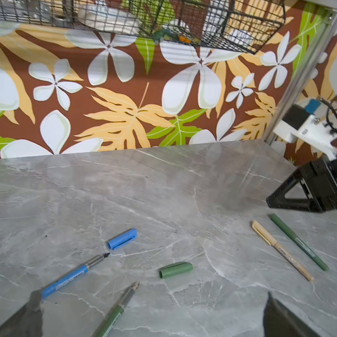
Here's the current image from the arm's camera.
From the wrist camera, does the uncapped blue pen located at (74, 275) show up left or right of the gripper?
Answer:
Left.
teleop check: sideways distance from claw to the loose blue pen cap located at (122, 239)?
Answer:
Left by 0.052 meters.
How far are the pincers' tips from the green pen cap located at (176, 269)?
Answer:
0.285 meters.
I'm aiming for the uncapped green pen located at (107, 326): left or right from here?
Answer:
Left.
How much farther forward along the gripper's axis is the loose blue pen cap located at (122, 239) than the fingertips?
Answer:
0.247 meters.
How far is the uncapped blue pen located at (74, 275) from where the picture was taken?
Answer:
0.330 meters.
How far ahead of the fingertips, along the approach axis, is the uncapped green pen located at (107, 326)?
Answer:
0.121 meters.
